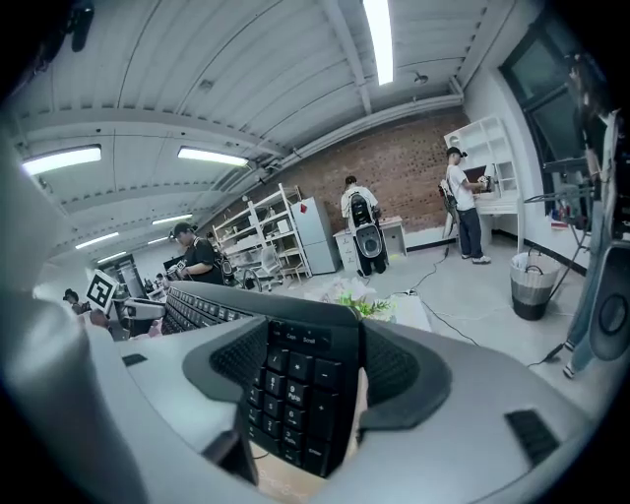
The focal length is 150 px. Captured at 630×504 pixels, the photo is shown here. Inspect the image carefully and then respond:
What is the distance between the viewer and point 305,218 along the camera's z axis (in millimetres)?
2819

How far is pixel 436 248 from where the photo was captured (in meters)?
2.363

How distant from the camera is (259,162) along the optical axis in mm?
3078

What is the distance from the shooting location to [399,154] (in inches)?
90.56

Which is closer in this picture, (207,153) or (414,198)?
(207,153)

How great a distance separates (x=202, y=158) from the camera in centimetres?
170.1

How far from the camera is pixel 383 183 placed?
8.506ft

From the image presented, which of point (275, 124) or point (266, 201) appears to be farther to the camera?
point (266, 201)

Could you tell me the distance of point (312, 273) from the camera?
312.4 cm

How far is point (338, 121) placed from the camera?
2.454 metres

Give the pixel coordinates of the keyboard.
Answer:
(294, 394)

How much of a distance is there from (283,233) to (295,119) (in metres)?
2.201

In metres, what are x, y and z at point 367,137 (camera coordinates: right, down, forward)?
(1.071, -2.149, 2.433)

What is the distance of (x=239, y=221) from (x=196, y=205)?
180.6cm

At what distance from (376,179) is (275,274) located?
9.567 ft

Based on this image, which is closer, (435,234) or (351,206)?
(351,206)

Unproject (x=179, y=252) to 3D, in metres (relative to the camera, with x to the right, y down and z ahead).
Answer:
(-6.670, 0.300, 5.931)

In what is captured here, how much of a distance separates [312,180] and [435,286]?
3015mm
